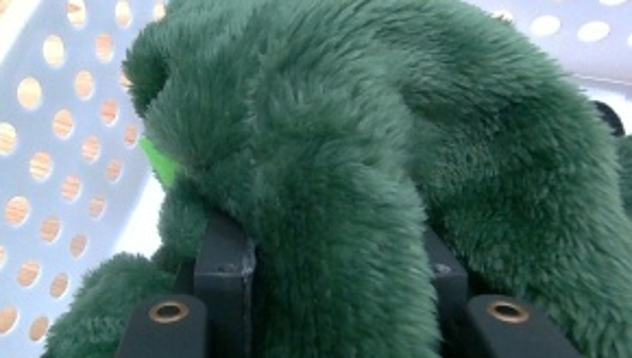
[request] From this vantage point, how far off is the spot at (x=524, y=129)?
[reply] About 8.4 cm.
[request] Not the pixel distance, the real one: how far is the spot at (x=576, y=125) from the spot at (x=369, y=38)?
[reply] It's about 3.7 cm.
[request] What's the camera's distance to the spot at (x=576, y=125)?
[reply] It's roughly 8.2 cm from the lens.
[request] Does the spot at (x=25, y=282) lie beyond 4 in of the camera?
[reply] Yes
